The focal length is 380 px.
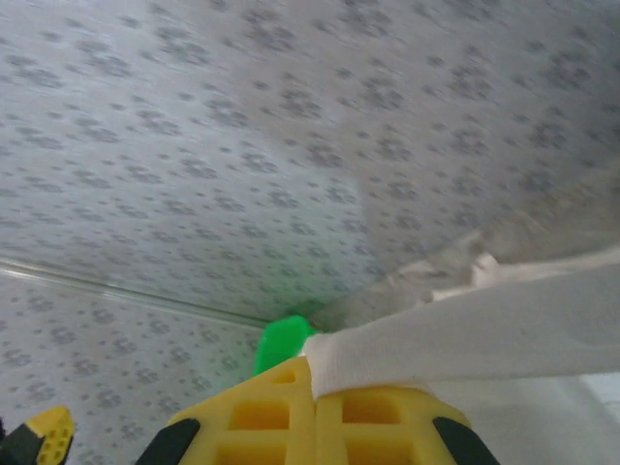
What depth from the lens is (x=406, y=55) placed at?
13.88 inches

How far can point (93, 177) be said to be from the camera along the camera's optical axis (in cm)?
54.9

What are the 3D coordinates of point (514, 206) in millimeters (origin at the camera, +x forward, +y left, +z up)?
(546, -296, 38)

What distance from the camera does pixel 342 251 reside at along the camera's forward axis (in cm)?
70.1

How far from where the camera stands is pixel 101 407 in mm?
807

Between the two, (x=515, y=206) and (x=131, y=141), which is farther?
(x=515, y=206)

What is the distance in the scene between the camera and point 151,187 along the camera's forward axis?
562mm

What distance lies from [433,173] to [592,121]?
176 millimetres

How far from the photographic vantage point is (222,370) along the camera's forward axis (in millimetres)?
967

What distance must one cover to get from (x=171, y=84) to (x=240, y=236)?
0.323 meters

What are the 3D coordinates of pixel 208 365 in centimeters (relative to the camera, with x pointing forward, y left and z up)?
(95.6, 26.0, -33.7)

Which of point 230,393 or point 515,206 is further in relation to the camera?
point 515,206

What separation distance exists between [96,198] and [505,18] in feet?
1.932

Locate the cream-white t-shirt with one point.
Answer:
[465,334]

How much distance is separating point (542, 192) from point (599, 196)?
0.069 meters

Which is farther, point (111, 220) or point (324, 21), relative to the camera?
point (111, 220)

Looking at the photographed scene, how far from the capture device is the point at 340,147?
466 millimetres

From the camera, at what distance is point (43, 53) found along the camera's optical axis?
0.374 metres
